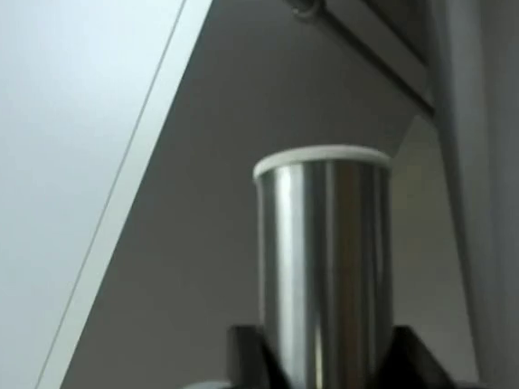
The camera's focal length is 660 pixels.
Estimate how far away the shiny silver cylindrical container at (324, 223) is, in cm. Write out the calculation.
Actual size ≈ 2.8 cm
Opposite edges: (264, 331), (392, 328)
Size in the image = √((392 - 264)² + (331 - 328)²) = 128 px
Depth = focal length × actual size / size in the image = 660 × 2.8 / 128 = 14.4 cm
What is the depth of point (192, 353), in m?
0.54
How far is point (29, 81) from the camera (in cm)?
47.0
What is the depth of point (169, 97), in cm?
39.1
